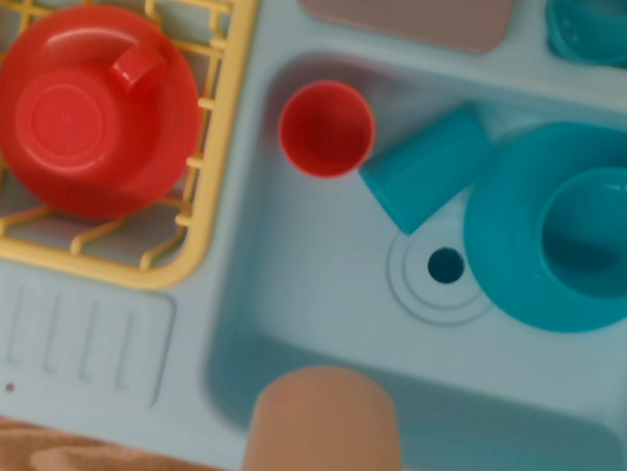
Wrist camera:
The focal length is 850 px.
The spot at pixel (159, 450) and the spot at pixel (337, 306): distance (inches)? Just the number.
4.3

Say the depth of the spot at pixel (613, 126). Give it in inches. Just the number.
15.3

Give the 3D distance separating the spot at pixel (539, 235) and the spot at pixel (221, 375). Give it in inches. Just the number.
6.1

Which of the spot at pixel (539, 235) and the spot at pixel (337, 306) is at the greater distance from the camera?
spot at pixel (337, 306)

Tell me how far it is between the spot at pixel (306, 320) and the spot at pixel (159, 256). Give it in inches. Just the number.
3.5

